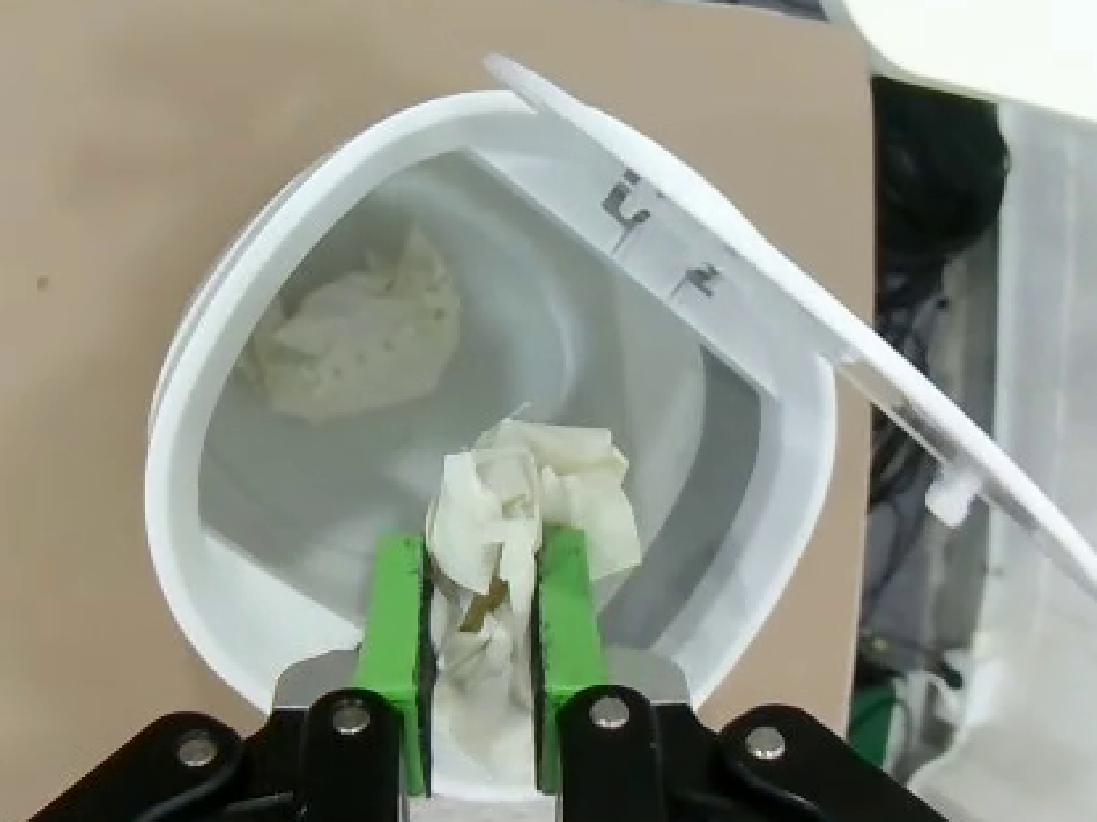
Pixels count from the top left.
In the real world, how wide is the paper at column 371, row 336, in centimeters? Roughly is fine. 4 centimeters
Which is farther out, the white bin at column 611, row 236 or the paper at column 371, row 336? the paper
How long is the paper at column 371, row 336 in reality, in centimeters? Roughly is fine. 6 centimeters
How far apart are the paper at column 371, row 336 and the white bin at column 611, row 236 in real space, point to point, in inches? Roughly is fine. 4 inches
